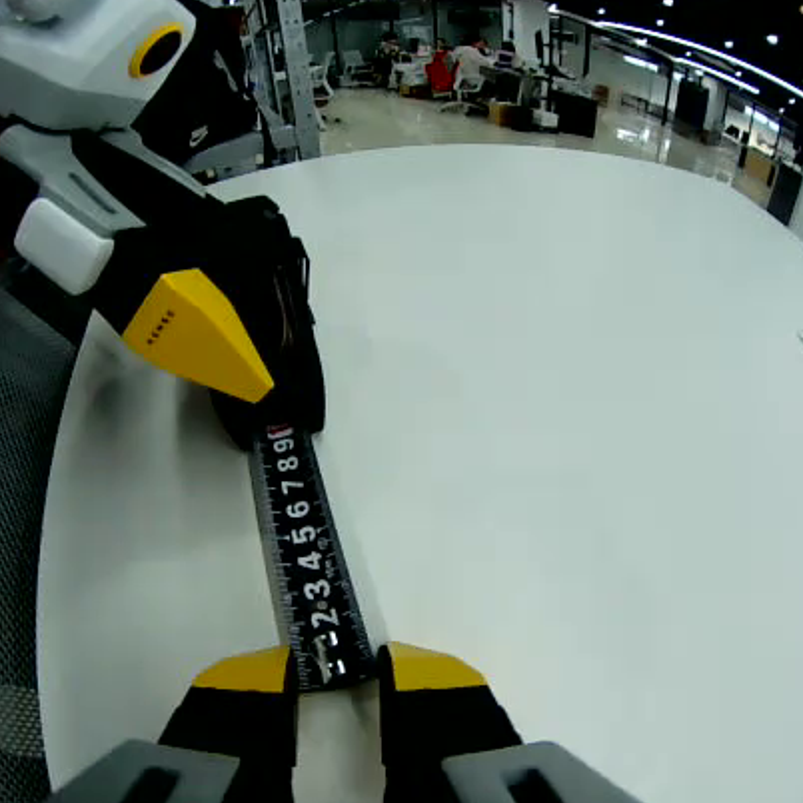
Does the black tape measure have a width larger than 1 centimetre? Write 1 for yes and 0 for no.
=> 1
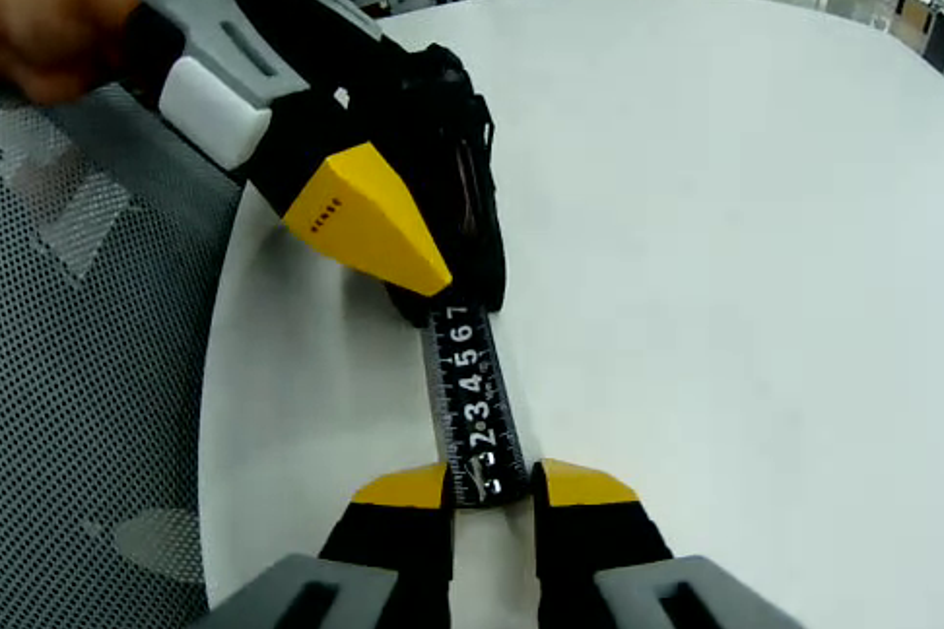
Does the tape measure have a width larger than 1 centimetre? Write 1 for yes and 0 for no.
=> 1
